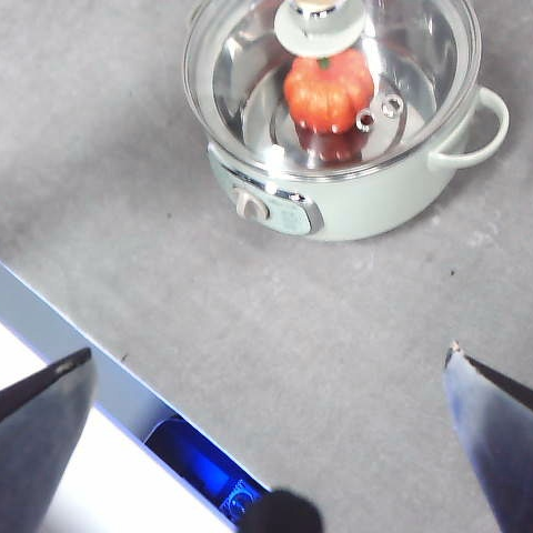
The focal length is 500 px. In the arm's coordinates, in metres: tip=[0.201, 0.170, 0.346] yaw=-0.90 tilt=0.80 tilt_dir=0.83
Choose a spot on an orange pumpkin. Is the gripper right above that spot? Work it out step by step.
Orange pumpkin: at (328, 91)
Where the gripper would land: (329, 449)
Offset right in the picture ≈ 0.017 m
Offset up in the picture ≈ 0.289 m
Picture right, in the arm's axes = (cos(yaw), sin(yaw)) = (cos(-0.90), sin(-0.90)) = (0.622, -0.783)
Picture up, in the arm's axes = (-sin(yaw), cos(yaw)) = (0.783, 0.622)
Move = offset right × picture right + offset up × picture up = 0.017 × (0.622, -0.783) + 0.289 × (0.783, 0.622) = (0.237, 0.166) m
Goal = tip + move = (0.201, 0.170) + (0.237, 0.166) = (0.438, 0.336) m
Length of the move = √(0.237² + 0.166²) = 0.289 m
Lined up (within 0.02 m)? 0.289 ≥ 0.02, so no
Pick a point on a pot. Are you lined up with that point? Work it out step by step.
Pot: at (353, 211)
Where the gripper would land: (329, 449)
Offset right in the picture ≈ 0.033 m
Offset up in the picture ≈ 0.181 m
Picture right, in the arm's axes = (cos(yaw), sin(yaw)) = (cos(-0.90), sin(-0.90)) = (0.622, -0.783)
Picture up, in the arm's axes = (-sin(yaw), cos(yaw)) = (0.783, 0.622)
Move = offset right × picture right + offset up × picture up = 0.033 × (0.622, -0.783) + 0.181 × (0.783, 0.622) = (0.162, 0.087) m
Goal = tip + move = (0.201, 0.170) + (0.162, 0.087) = (0.363, 0.257) m
Length of the move = √(0.162² + 0.087²) = 0.184 m
Lined up (within 0.02 m)? 0.184 ≥ 0.02, so no
